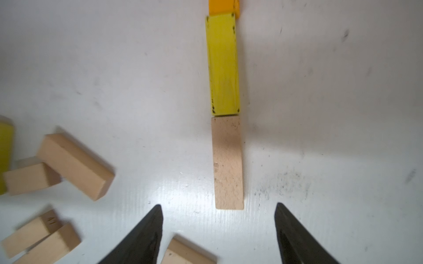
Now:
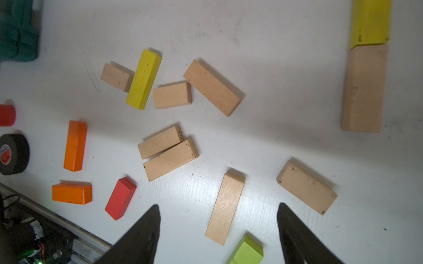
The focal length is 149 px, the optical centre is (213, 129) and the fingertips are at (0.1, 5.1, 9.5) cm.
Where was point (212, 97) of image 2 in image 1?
[74, 179]
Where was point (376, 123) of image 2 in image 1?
[239, 201]
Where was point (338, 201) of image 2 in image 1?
out of view
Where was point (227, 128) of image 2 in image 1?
[103, 210]
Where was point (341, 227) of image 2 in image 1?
out of view
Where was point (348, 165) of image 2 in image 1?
[227, 236]
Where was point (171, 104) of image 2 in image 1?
[30, 189]
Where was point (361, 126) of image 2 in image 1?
[227, 204]
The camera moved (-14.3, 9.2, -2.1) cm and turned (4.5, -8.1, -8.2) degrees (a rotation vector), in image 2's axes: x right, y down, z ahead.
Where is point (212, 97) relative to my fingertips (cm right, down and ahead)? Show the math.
In image 1: (74, 179)
Lens distortion: small
Corrected for the turn = (74, 179) rotated by (-4.5, 8.1, 8.2) degrees = (101, 169)
Disparity in x = 101 − 212 = -111 px
Pixels from centre = 101 − 213 = -112 px
Depth = (focal length × move right − pixels from centre × move ahead) / disparity = (149 × (-14.3) − (-112) × (-2.1)) / (-111) = (-2130.7 − 235.2) / (-111) = -2365.9 / (-111) = 21.3 cm
Right of the camera ≈ -0.2 cm
Down from the camera ≈ -4.4 cm
From the fingertips = (right, down, depth) − fingertips = (-0.2, -4.4, 21.3) − (0.1, 5.1, 9.5) = (-0.3, -9.5, 11.8) cm
If I closed now, would that point be between the fingertips? no
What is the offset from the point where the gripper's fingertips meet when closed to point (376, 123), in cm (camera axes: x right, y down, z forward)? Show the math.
In image 1: (239, 201)
Lens distortion: small
Corrected for the turn = (239, 201) rotated by (-4.5, 8.1, 8.2) degrees = (251, 223)
Disparity in x = 251 − 376 = -125 px
Pixels from centre = 251 − 213 = 38 px
Depth = (focal length × move right − pixels from centre × move ahead) / disparity = (149 × (-14.3) − 38 × (-2.1)) / (-125) = (-2130.7 − (-79.8)) / (-125) = -2050.9 / (-125) = 16.4 cm
Right of the camera ≈ 18.1 cm
Down from the camera ≈ -0.6 cm
From the fingertips = (right, down, depth) − fingertips = (18.1, -0.6, 16.4) − (0.1, 5.1, 9.5) = (18.0, -5.7, 6.9) cm
If I closed now, would that point be between the fingertips? no
